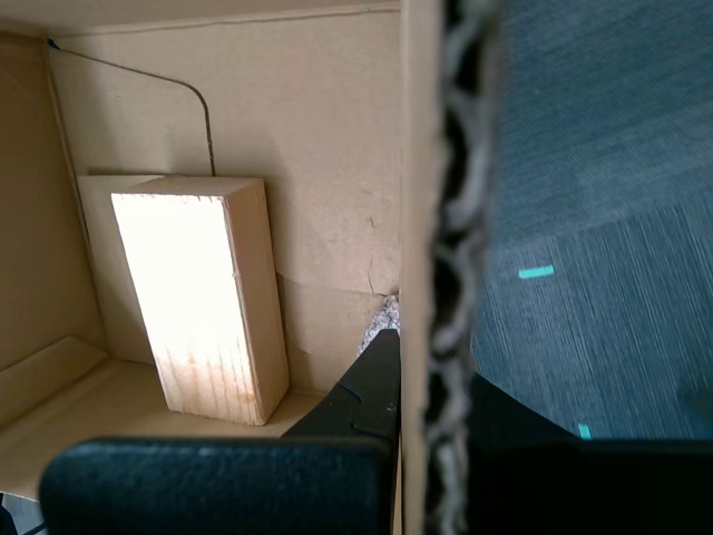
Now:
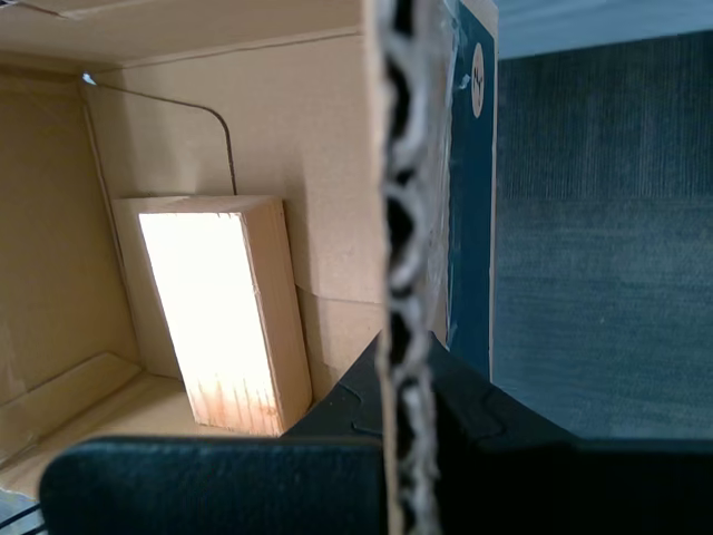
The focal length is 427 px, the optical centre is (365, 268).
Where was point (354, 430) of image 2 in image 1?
on the gripper
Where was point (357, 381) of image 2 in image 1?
on the gripper
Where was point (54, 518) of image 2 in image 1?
on the gripper
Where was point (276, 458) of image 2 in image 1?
on the gripper
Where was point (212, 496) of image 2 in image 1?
on the gripper
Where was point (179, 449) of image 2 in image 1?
on the gripper
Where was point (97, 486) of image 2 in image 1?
on the gripper
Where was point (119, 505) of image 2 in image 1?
on the gripper
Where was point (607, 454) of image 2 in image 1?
on the gripper
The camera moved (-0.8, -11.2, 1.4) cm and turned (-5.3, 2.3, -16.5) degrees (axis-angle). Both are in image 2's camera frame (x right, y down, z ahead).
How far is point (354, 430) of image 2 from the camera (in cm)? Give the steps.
In image 1: it moves with the camera, so can't triangulate
Depth ~ 5.7 cm
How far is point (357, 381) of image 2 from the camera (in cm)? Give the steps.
In image 1: it moves with the camera, so can't triangulate
Depth ~ 7.3 cm
